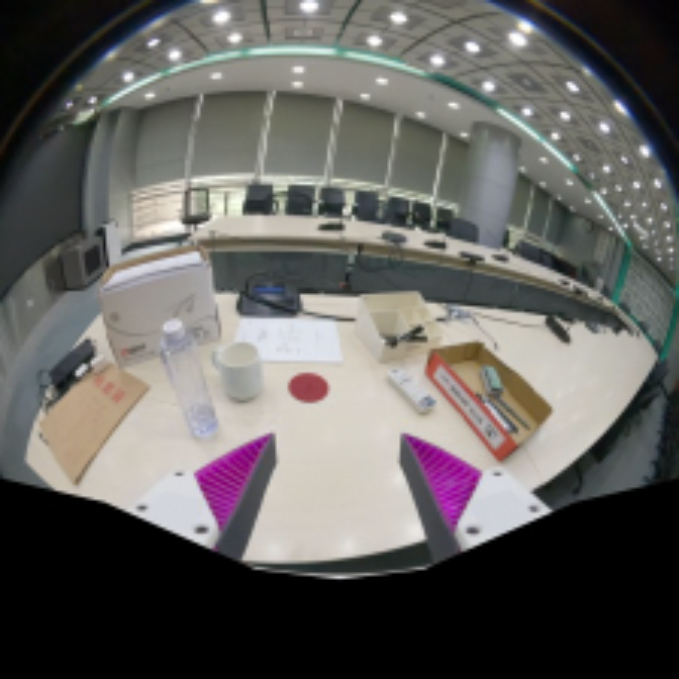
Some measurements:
Query: Which is further into the scene, the long curved conference table @ (531, 295) or the small red disc @ (307, 389)?
Result: long curved conference table
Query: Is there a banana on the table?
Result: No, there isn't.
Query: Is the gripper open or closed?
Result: The gripper is open, with a wide gap between its two fingers.
Query: How far into the scene is the pale worktop @ (334, 425), counting from the camera? Use cm. Digits only.
Result: 51.4
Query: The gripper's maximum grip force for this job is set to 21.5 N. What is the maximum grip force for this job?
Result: The maximum grip force is 21.5 N.
Query: From this vantage point, how far off is the white cup @ (240, 377)? Use cm. Digits only.
Result: 48.3
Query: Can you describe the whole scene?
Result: This is a wide fisheye view of a large meeting room with many ceiling lights and a row of dark chairs at the back. On the pale table in front are boxes, a clear bottle, a mug, a brown envelope, some paper and a red disc. Two gripper fingers with magenta ribbed pads reach in from the bottom.
